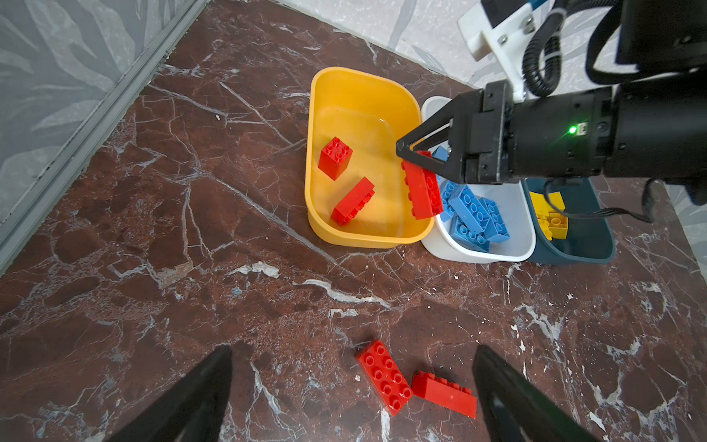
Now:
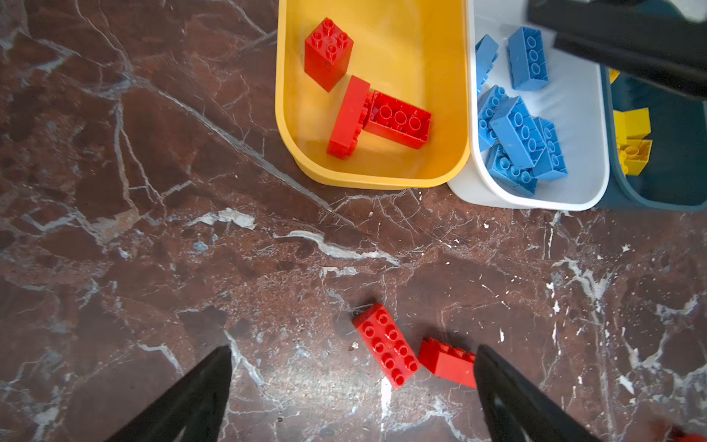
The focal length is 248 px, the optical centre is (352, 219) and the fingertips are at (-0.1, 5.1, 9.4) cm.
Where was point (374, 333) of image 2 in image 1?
[374, 362]
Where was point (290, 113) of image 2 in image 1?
[311, 192]
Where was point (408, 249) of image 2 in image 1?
[396, 295]
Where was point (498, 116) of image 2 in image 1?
[453, 197]
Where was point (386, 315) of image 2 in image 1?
[382, 346]
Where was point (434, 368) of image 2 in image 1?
[424, 394]
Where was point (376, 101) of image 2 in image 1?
[368, 186]
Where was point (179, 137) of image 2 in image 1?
[228, 210]
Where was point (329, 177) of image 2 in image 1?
[338, 235]
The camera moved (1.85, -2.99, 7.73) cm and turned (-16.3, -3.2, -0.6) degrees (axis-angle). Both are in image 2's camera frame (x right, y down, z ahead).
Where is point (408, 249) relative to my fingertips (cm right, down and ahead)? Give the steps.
In image 1: (396, 295)
Lens distortion: small, but non-square pixels can throw off triangulation
Depth by eye ≈ 25.9 cm
Right of the camera ≈ 5.9 cm
Down from the camera ≈ 2.9 cm
Offset = (right, down, depth) - fingertips = (5.9, 2.9, 25.9) - (-0.1, 5.1, 9.4) = (6.0, -2.2, 16.5) cm
Would the fingertips close on that exact spot? no
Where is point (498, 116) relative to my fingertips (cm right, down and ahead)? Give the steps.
In image 1: (453, 197)
Lens distortion: small
Corrected for the turn = (453, 197) rotated by (16.3, 3.2, 0.6) degrees = (478, 122)
Parallax in x = 478 - 498 = -20 px
Pixels from centre = 478 - 352 = 126 px
Depth = (focal length × move right - pixels from centre × move ahead) / parallax = (248 × 1.85 - 126 × 7.73) / (-20) = (458.8 - 973.98) / (-20) = -515.18 / (-20) = 25.8 cm
Right of the camera ≈ 15.2 cm
Down from the camera ≈ -10.0 cm
Offset = (right, down, depth) - fingertips = (15.2, -10.0, 25.8) - (-0.1, 5.1, 9.4) = (15.3, -15.1, 16.4) cm
Would the fingertips close on that exact spot? no
